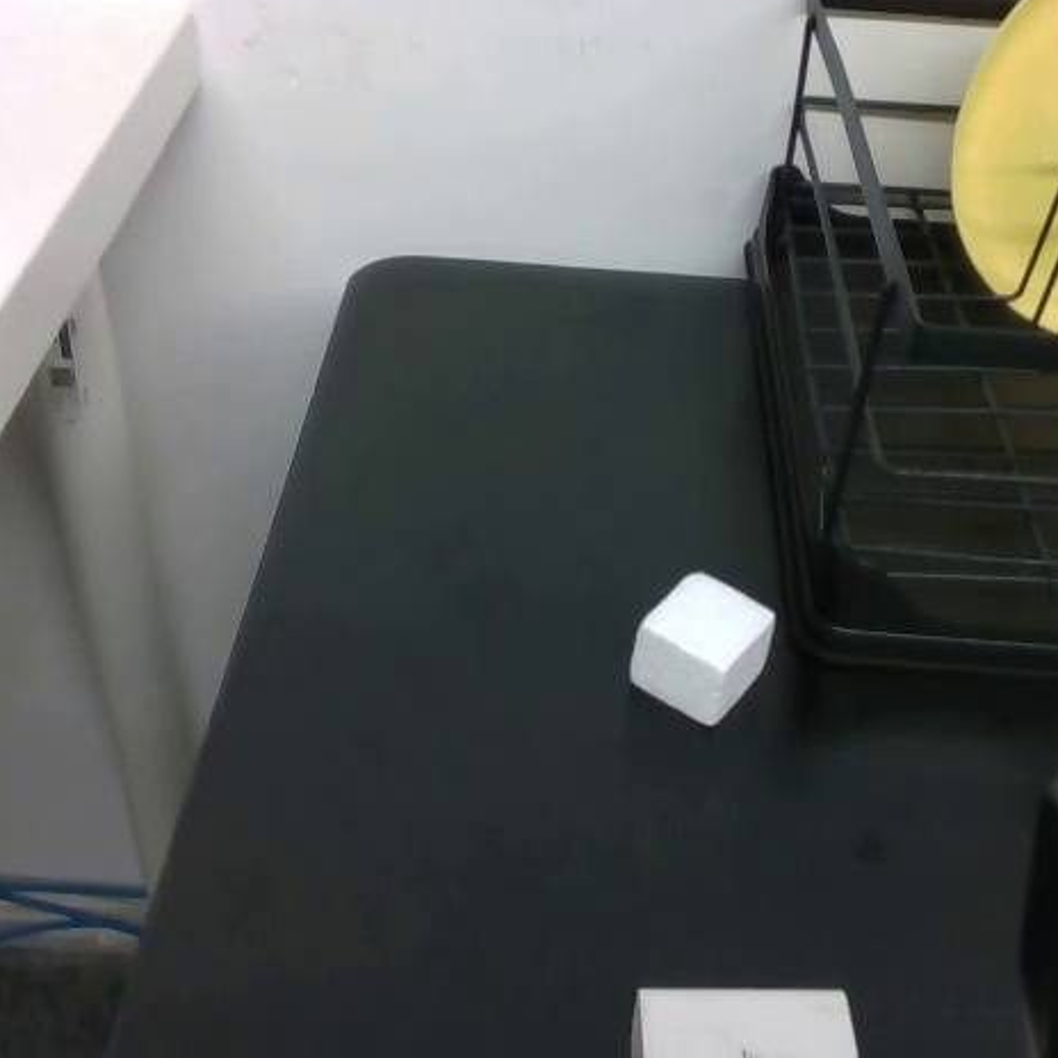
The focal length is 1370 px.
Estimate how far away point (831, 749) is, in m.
0.451
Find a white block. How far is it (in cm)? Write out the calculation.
Location: (701, 646)
Endpoints: (669, 703), (733, 592)
Span in the image = √((733 − 669)² + (703 − 592)²) = 128 px
True span ≈ 4.2 cm
Depth = focal length × true span / span in the image = 1370 × 4.2 / 128 = 45.0 cm
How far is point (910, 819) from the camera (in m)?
0.431
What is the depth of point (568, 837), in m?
0.417
